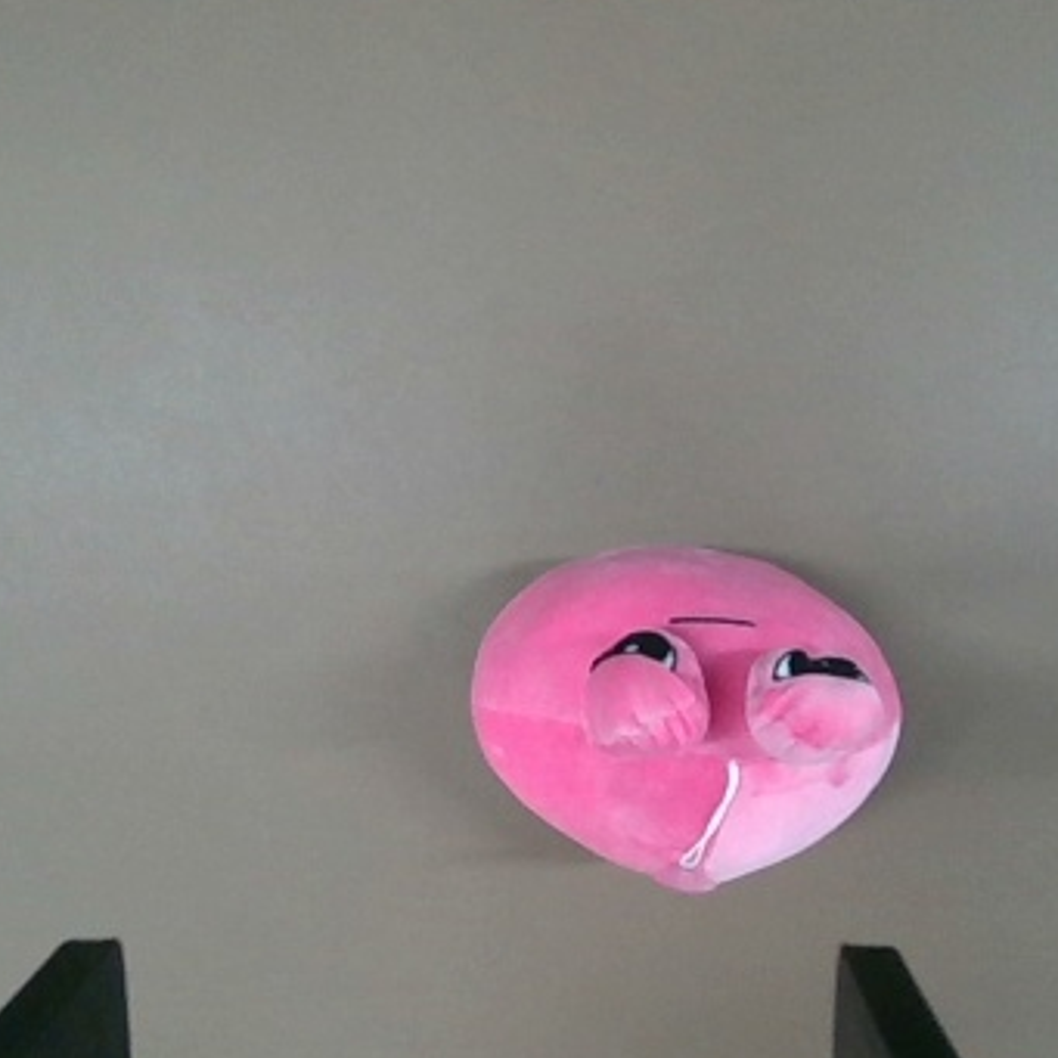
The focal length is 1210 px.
<question>Determine the physical width of the pink toy at (681,705). Measure in meters.</question>
<answer>About 0.173 m</answer>
<question>Compute the depth of the pink toy at (681,705) in camera coordinates. Measure in meters.</question>
<answer>About 0.424 m</answer>
